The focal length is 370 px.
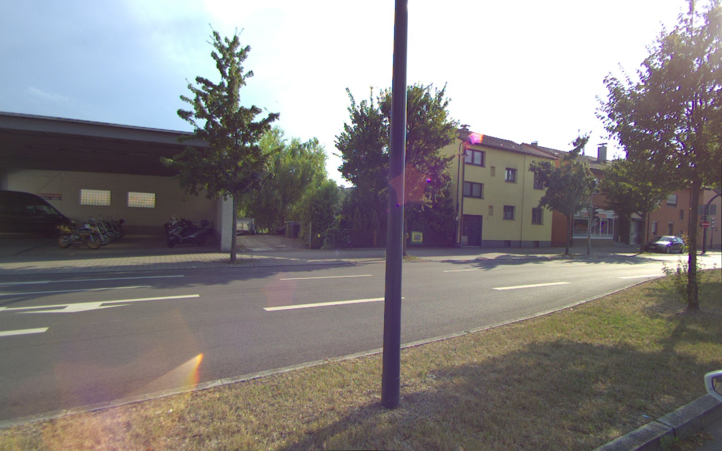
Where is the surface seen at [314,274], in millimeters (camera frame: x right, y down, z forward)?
(-1443, 1324, 10918)

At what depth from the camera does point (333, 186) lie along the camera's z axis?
1026 inches

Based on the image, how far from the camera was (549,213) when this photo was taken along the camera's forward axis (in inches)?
1218

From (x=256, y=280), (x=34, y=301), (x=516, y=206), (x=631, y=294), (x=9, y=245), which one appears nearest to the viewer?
(x=34, y=301)

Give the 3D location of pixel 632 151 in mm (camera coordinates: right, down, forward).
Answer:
(5057, -1394, 6972)

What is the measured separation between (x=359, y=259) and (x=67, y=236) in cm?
1315

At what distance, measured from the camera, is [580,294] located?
8518 millimetres

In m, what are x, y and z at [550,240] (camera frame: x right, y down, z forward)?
(17.20, 1.07, 34.08)

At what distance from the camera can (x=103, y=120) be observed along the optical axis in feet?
48.6

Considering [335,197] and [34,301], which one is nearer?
[34,301]

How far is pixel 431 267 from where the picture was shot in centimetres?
1347

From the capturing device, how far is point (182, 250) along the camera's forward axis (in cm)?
1624

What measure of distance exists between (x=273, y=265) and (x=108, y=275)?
4745 millimetres

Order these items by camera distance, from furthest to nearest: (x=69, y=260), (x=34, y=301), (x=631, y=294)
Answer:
(x=69, y=260) > (x=631, y=294) > (x=34, y=301)

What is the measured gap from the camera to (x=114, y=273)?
10.3 m

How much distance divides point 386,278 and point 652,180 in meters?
6.35

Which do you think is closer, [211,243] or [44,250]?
[44,250]

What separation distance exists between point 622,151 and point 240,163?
11849 mm

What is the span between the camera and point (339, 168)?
16.7 m

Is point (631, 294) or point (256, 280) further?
point (256, 280)

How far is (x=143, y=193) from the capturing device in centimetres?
3237

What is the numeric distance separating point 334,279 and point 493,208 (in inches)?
800

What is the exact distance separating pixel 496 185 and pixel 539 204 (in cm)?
321
